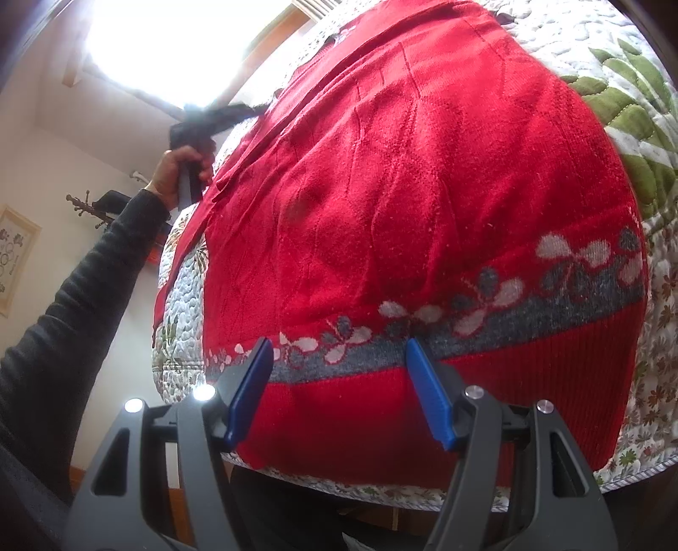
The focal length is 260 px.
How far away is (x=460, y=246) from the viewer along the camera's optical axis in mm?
95

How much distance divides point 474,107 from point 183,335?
18.16 inches

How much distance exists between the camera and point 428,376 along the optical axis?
0.09 m

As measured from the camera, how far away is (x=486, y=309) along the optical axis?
0.09 meters

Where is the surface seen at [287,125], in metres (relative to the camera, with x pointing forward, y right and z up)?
(0.267, -0.064, 0.182)

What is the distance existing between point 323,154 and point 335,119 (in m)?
0.04

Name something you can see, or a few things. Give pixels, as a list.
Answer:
- flowered hem band [487, 305]

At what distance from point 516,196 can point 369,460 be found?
16.7 centimetres

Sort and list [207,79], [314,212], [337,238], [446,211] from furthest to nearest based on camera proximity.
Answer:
1. [207,79]
2. [314,212]
3. [337,238]
4. [446,211]

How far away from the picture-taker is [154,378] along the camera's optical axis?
550 mm

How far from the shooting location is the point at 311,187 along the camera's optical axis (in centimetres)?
17.7

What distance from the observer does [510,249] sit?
0.268 ft

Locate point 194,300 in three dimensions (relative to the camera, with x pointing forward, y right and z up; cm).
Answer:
(37.1, -23.6, -3.6)

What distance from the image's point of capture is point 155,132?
1.69 metres

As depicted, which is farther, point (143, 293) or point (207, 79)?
point (143, 293)

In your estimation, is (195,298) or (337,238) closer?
(337,238)

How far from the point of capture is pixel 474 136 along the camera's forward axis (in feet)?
0.29
